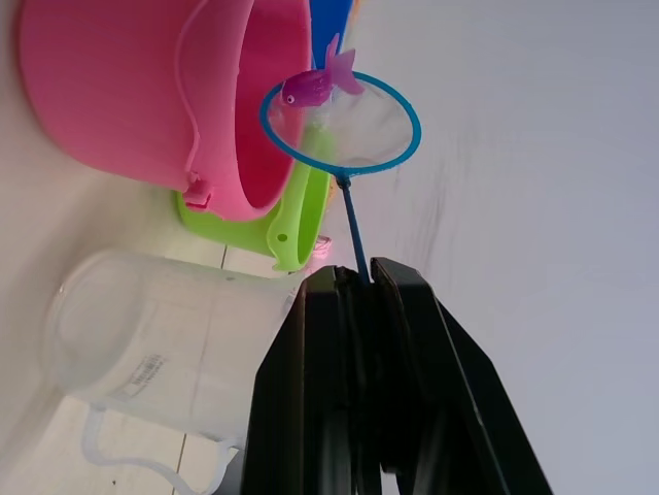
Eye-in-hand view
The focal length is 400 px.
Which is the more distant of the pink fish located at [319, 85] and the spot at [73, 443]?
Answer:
the spot at [73, 443]
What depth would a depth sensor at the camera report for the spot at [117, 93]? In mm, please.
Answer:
138 millimeters
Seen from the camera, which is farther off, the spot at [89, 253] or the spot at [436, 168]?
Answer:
the spot at [436, 168]
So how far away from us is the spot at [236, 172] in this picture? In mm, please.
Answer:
152 millimeters
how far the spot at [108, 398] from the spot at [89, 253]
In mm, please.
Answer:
79 millimeters
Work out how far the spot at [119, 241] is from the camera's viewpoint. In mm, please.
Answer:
237 millimeters
